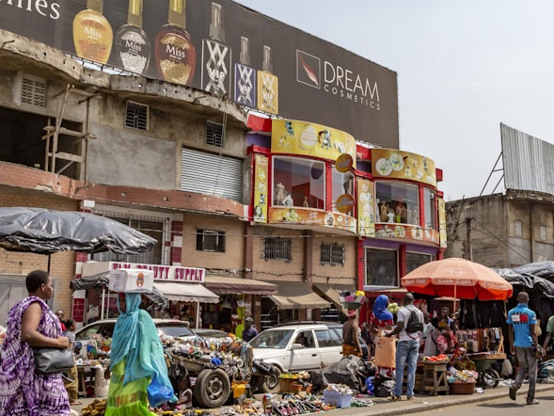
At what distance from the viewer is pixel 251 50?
1267 inches

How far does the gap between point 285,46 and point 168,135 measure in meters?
10.8

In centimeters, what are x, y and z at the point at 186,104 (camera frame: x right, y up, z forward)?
(-347, 398, 2535)

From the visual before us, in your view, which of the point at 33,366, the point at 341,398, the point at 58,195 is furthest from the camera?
the point at 58,195

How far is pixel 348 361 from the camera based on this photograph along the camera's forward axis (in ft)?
43.4

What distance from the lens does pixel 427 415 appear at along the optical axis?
35.8 feet

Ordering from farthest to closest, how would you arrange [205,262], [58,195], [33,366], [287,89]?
[287,89]
[205,262]
[58,195]
[33,366]

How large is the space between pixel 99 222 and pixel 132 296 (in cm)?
334

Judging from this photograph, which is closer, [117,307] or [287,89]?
[117,307]

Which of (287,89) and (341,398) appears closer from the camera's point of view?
(341,398)

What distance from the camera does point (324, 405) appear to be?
37.1 ft

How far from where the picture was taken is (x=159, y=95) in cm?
2448

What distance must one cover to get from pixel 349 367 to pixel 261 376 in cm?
179

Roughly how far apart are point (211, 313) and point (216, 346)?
12.9 m

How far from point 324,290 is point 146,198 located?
31.9 ft

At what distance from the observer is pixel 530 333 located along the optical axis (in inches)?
469

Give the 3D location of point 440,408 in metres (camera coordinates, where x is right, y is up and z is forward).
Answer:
(2.99, -3.65, 11.78)

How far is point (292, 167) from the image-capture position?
97.8ft

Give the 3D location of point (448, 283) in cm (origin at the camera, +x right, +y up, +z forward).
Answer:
(382, -169, 1436)

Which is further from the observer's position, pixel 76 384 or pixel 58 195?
pixel 58 195

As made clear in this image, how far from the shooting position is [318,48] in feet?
118

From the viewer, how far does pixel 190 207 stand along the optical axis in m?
24.6

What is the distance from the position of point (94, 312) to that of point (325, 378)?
454 inches
